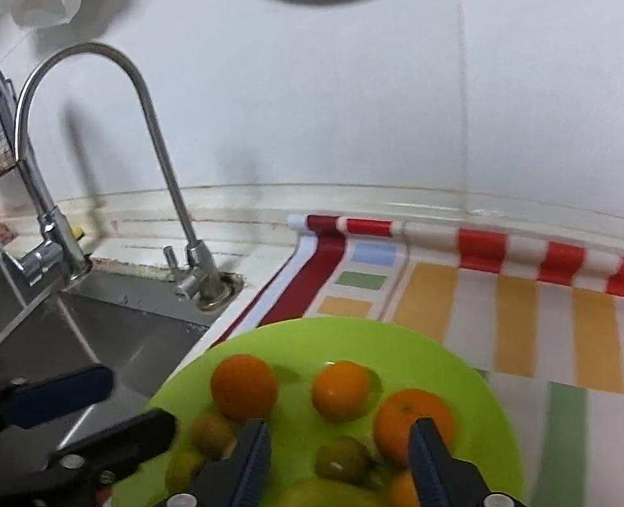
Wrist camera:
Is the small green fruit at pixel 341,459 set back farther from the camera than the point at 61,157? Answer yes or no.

No.

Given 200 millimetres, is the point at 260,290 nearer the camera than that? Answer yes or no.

No.

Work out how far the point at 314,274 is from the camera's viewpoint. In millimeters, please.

351 millimetres.

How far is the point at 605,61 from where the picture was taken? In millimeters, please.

199 millimetres.

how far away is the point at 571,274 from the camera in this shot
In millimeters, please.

273 millimetres.

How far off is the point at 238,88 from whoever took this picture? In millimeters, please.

347 millimetres.

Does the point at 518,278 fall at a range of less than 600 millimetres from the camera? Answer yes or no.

Yes.

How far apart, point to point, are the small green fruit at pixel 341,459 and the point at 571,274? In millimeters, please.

241 millimetres.

